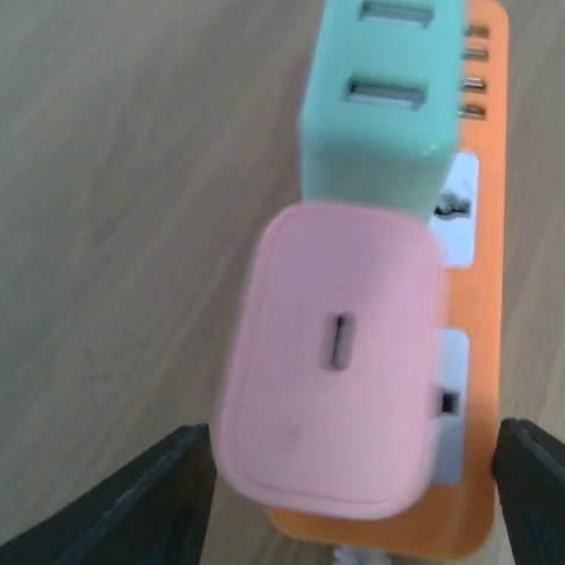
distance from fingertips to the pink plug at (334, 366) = 3.9 cm
